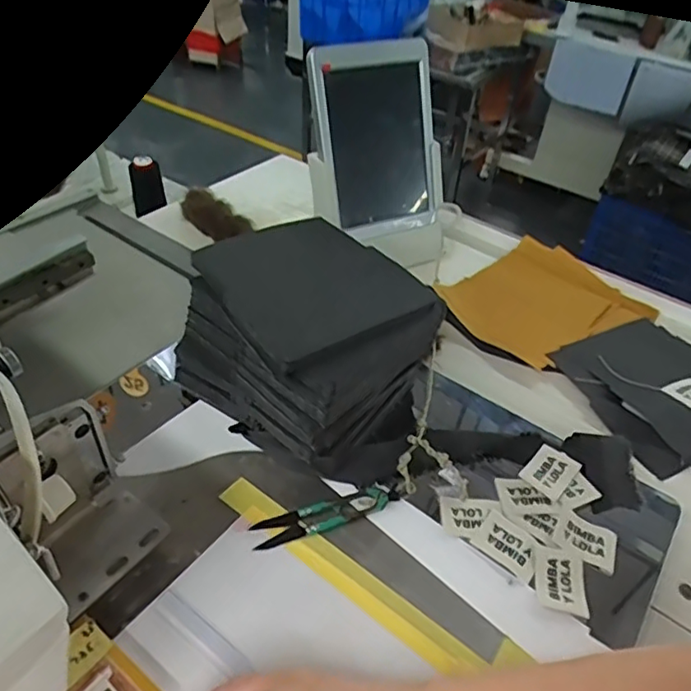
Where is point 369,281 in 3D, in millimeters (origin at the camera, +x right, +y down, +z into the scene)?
(20, -51, 469)

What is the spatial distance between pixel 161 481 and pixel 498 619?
26.4cm

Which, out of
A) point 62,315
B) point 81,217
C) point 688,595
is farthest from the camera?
point 81,217

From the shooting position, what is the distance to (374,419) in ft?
1.655

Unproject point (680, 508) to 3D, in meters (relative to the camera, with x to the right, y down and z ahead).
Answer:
(0.282, 0.137, 0.489)

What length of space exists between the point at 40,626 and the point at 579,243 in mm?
2769

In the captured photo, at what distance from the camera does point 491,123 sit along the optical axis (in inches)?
89.79

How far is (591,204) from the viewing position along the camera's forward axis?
234.2 cm

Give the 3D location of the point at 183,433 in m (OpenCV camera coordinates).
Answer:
(-0.135, 0.074, 0.484)

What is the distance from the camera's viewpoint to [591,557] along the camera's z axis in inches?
17.05

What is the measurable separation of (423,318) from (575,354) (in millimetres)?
227

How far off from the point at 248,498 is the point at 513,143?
233.0cm

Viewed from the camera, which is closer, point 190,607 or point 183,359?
point 190,607

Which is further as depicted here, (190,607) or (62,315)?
(62,315)

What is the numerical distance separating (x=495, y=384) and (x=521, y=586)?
207 millimetres

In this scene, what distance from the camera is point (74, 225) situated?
725mm

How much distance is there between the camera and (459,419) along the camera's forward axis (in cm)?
52.3

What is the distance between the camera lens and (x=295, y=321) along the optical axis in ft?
1.432

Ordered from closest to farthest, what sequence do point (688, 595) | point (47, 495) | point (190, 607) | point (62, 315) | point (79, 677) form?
point (47, 495), point (79, 677), point (190, 607), point (688, 595), point (62, 315)

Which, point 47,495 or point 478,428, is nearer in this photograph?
point 47,495

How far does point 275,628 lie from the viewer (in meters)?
0.382

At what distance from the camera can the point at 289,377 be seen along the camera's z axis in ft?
1.415

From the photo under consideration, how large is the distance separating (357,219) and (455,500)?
0.346 metres
